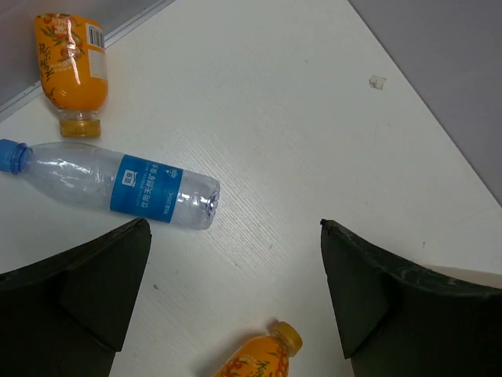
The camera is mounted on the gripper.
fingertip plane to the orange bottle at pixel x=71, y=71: 20 cm
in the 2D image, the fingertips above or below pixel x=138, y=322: Above
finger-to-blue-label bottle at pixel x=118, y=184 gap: 20 cm
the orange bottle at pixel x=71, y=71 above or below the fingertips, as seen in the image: Above
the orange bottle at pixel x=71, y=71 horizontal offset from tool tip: Left by 17 cm
